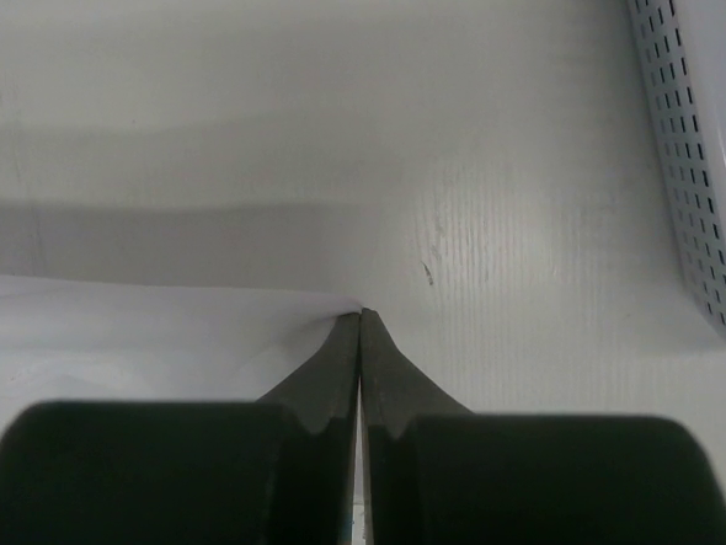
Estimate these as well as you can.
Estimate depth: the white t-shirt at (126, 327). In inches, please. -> Roughly 10.7 inches from the viewpoint.
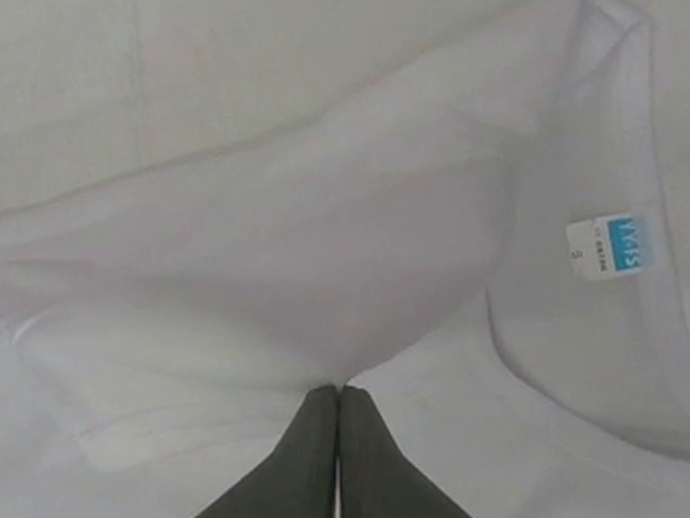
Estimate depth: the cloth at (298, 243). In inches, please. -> Roughly 14.5 inches from the viewpoint.
